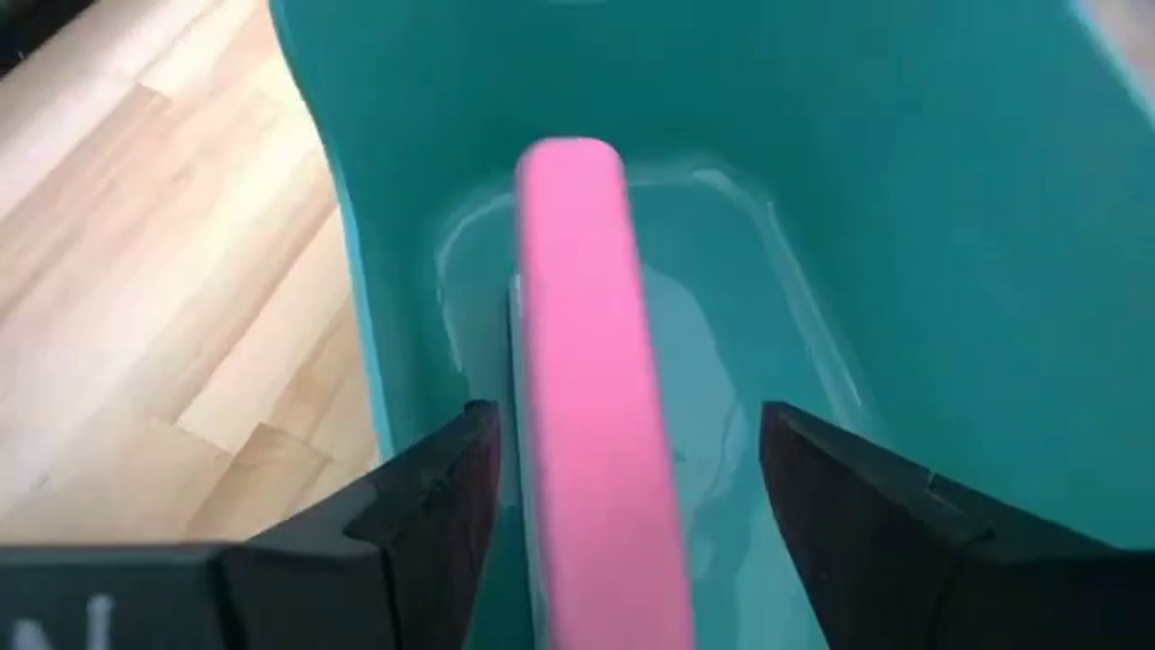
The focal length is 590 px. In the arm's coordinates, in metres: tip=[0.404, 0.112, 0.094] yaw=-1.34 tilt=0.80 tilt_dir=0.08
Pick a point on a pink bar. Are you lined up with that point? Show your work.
Pink bar: at (607, 499)
Spot straight below the gripper: (610, 463)
Error right in the picture ≈ 0.000 m
Error up in the picture ≈ -0.007 m
Picture right, in the arm's axes = (cos(yaw), sin(yaw)) = (cos(-1.34), sin(-1.34)) = (0.229, -0.973)
Picture up, in the arm's axes = (-sin(yaw), cos(yaw)) = (0.973, 0.229)
Move = error right · picture right + error up · picture up = 0.000 · (0.229, -0.973) + (-0.007) · (0.973, 0.229) = (-0.007, -0.002) m
Target = tip + move = (0.404, 0.112) + (-0.007, -0.002) = (0.397, 0.110) m
Length of the move = √((-0.007)² + (-0.002)²) = 0.007 m
Lined up (within 0.02 m)? 0.007 < 0.02, so yes
